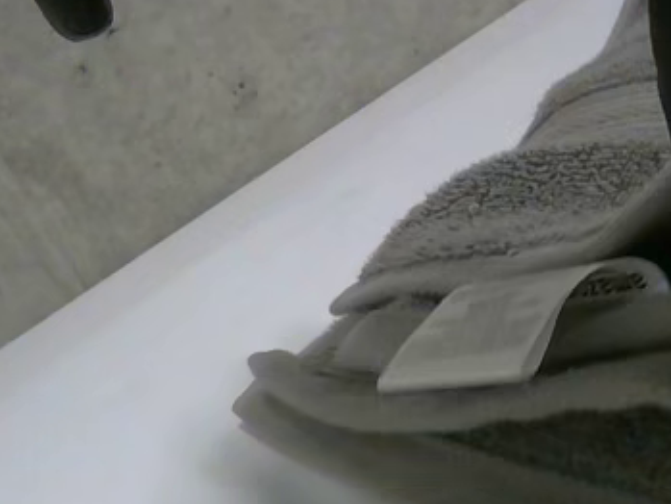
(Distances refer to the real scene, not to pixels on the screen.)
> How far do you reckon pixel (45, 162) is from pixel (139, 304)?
17.8 cm
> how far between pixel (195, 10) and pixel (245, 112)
9.7 cm
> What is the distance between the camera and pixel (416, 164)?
44.4 cm
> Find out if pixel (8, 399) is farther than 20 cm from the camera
yep
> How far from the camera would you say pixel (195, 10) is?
65.3 cm
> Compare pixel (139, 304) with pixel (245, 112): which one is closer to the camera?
pixel (139, 304)
